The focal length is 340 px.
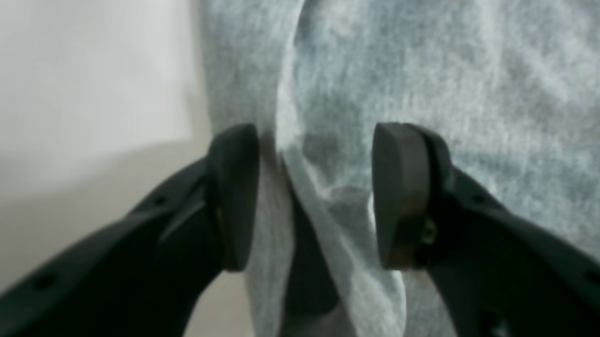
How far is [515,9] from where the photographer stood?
12.9 centimetres

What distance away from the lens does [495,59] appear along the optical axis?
0.430 ft

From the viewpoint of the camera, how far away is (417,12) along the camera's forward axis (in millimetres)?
132

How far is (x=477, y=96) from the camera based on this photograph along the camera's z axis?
0.132 m

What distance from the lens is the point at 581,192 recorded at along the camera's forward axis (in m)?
0.132

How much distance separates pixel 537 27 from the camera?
0.424 feet

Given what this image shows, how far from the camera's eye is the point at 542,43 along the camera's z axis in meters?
0.129

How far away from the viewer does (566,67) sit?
129 mm

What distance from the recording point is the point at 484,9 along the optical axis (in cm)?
13.0
